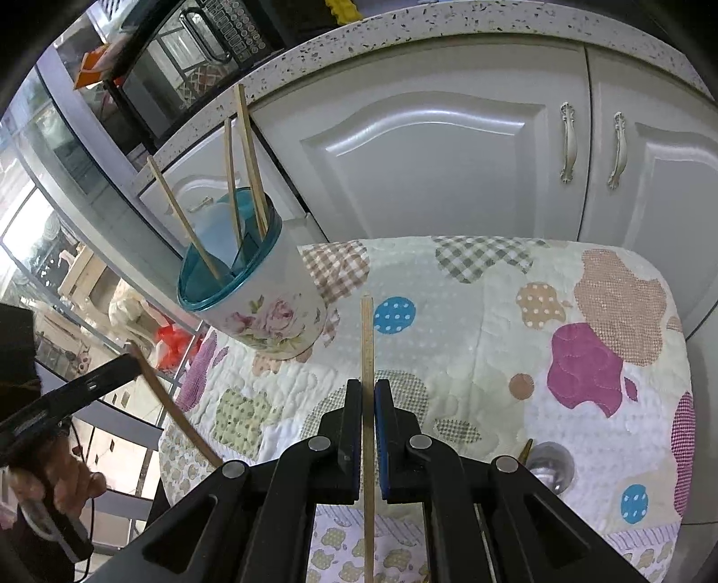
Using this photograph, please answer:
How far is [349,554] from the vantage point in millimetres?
152

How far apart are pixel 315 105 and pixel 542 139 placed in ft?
0.910

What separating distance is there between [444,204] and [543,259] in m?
0.180

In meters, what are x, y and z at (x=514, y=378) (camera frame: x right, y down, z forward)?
(0.118, 0.047, 0.187)

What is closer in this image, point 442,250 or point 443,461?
point 443,461

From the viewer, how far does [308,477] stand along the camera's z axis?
64 mm

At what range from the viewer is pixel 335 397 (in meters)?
0.236

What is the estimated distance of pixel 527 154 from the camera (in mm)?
244

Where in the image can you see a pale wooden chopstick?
(367, 358)

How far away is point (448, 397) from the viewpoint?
20.1 cm

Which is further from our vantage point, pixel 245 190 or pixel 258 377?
pixel 258 377

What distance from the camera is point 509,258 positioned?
9.51 inches

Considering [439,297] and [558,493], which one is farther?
[439,297]

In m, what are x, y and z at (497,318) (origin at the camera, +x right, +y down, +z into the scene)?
(0.117, 0.000, 0.220)

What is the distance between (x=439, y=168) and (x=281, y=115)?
22.6cm

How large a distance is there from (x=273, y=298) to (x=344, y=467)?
167 millimetres

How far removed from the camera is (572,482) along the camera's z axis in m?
0.125

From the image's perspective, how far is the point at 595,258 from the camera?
201 millimetres
